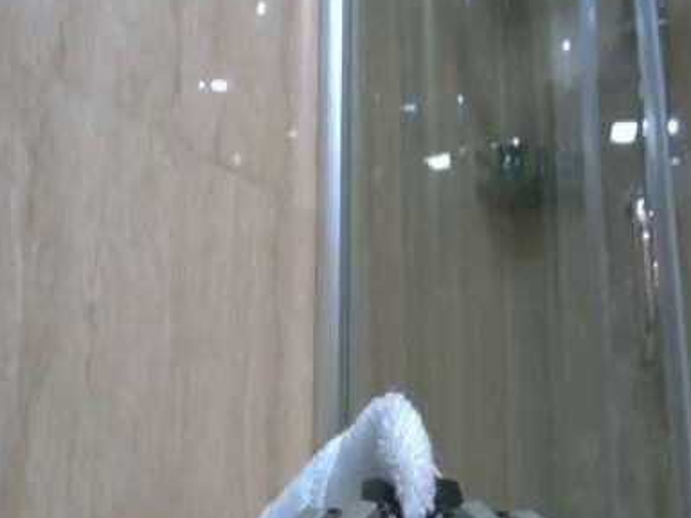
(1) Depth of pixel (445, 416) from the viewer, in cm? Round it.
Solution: approx. 72 centimeters
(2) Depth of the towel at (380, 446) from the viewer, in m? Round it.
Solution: approx. 0.19 meters
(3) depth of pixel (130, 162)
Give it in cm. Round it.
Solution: approx. 60 centimeters
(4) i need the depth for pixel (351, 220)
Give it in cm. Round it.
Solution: approx. 85 centimeters
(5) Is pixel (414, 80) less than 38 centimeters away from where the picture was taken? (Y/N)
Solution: N
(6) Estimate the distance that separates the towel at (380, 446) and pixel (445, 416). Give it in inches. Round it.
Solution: approx. 22 inches
